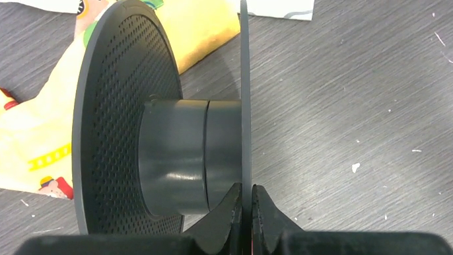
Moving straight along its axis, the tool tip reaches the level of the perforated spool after 6.0 centimetres.
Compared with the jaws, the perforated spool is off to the left.
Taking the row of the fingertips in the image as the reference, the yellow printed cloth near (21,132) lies above it.
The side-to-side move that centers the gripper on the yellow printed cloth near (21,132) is 23.5 centimetres to the left.
